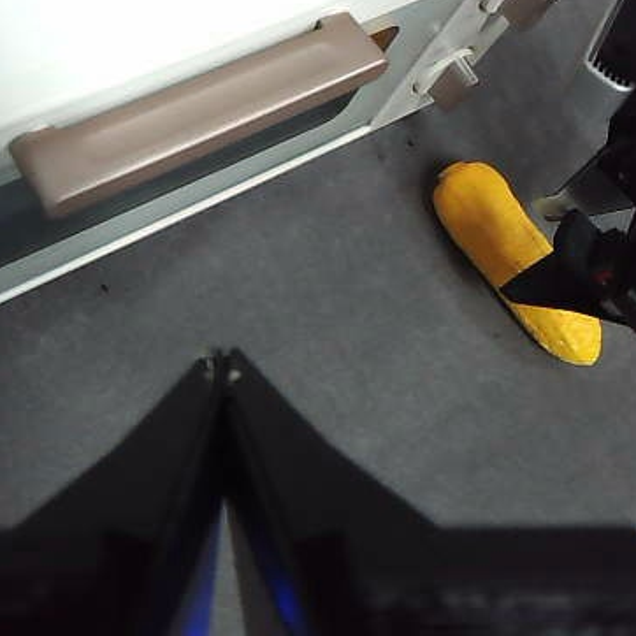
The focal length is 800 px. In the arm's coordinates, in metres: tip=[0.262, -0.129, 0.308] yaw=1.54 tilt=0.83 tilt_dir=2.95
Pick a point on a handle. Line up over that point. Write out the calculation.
Handle: pixel (78, 166)
Going straight down, the gripper lands at: (125, 547)
Offset right in the image ≈ -0.030 m
Offset up in the image ≈ 0.098 m
Image right, in the arm's axes = (cos(yaw), sin(yaw)) = (cos(1.54), sin(1.54)) = (0.031, 1.000)
Image up, in the arm's axes = (-sin(yaw), cos(yaw)) = (-1.000, 0.031)
Move = offset right × image right + offset up × image up = -0.030 × (0.031, 1.000) + 0.098 × (-1.000, 0.031) = (-0.099, -0.027) m
Target = tip + move = (0.262, -0.129) + (-0.099, -0.027) = (0.163, -0.156) m
Distance to move = √((-0.099)² + (-0.027)²) = 0.103 m
Lined up already (within 0.02 m)? 0.103 ≥ 0.02, so no
